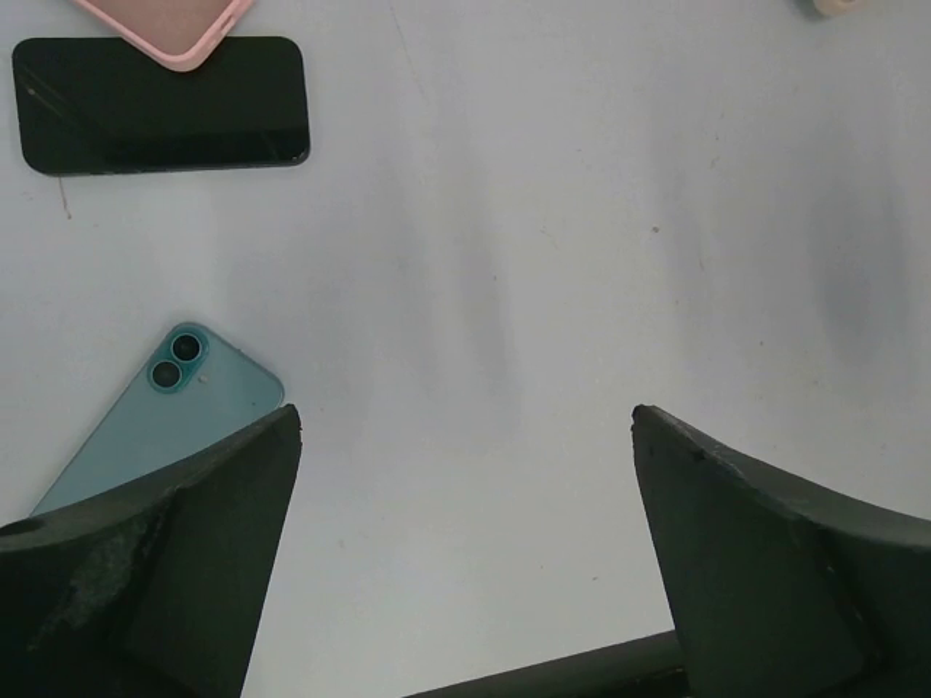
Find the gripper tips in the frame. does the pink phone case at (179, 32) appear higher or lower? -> higher
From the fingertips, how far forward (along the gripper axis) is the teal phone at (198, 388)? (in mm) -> roughly 102 mm
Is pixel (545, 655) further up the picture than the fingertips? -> no
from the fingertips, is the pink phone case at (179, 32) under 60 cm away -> yes
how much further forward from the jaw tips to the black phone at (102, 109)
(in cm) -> roughly 21.1 cm
